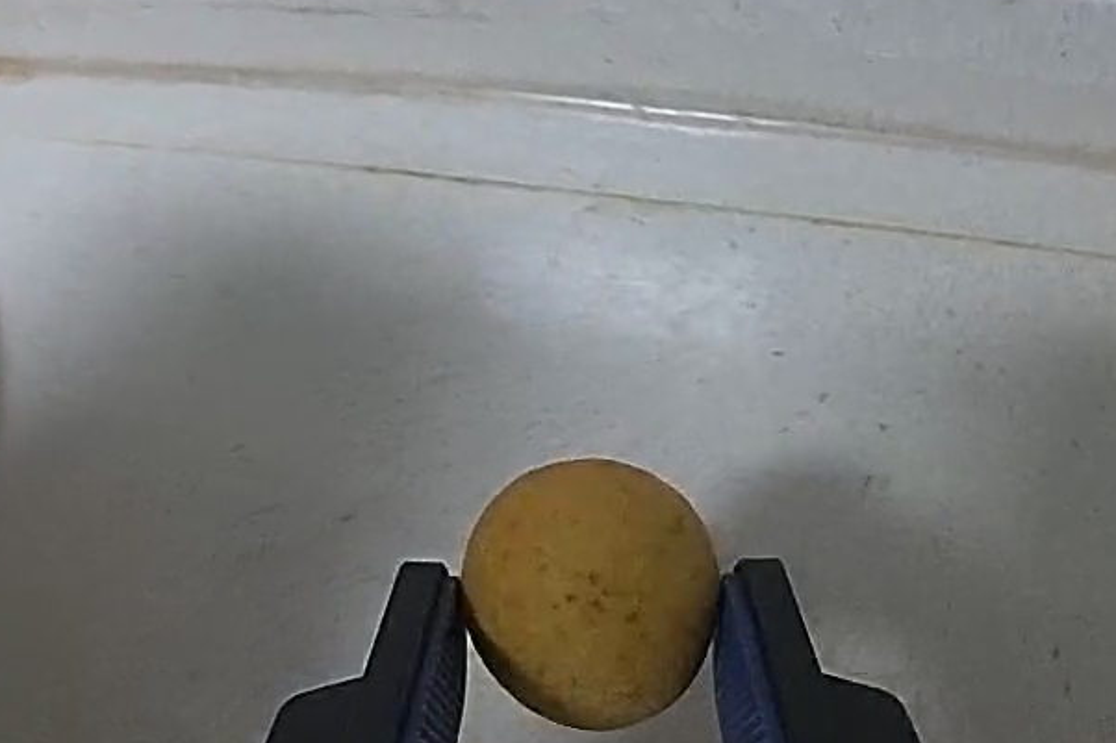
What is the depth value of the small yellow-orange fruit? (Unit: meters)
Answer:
Approx. 0.110 m.
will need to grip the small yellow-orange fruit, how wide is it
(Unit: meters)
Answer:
Approx. 0.026 m.
